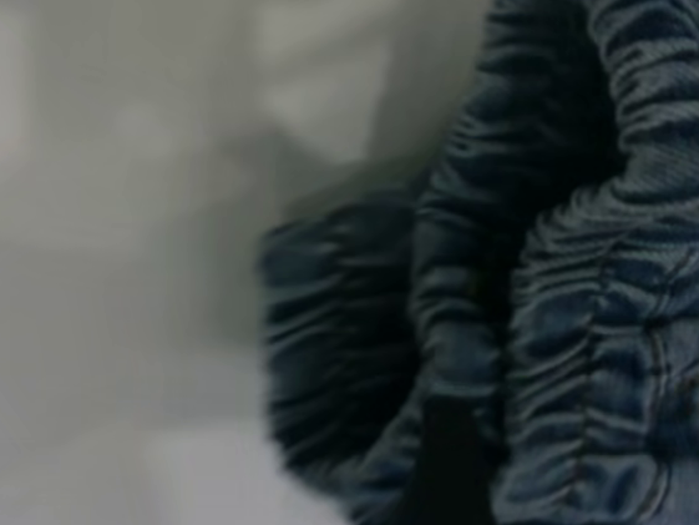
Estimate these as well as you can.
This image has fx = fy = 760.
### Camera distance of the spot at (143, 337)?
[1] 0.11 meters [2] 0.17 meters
[2] 0.17 meters

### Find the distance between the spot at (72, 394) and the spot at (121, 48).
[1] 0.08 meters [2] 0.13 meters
[1] 0.08 meters

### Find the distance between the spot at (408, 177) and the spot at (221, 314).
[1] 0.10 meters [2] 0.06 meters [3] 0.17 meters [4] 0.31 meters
[2] 0.06 meters

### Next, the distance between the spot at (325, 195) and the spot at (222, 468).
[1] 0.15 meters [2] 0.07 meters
[2] 0.07 meters

